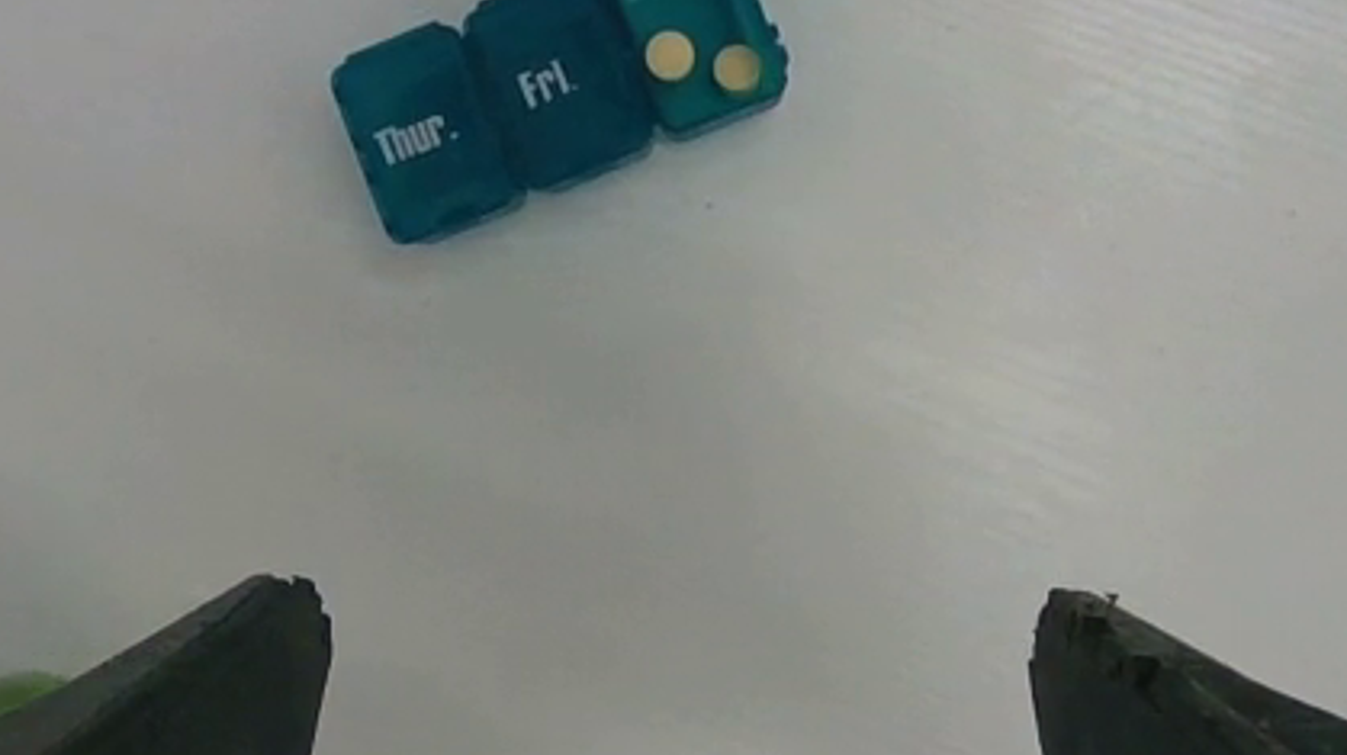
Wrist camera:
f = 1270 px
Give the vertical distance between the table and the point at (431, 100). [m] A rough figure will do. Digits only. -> 0.02
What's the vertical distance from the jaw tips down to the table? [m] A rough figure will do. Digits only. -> 0.13
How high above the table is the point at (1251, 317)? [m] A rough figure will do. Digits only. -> 0.00
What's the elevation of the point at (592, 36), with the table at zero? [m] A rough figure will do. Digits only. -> 0.02
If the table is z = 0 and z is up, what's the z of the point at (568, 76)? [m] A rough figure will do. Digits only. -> 0.02
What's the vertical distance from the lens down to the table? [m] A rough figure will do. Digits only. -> 0.28
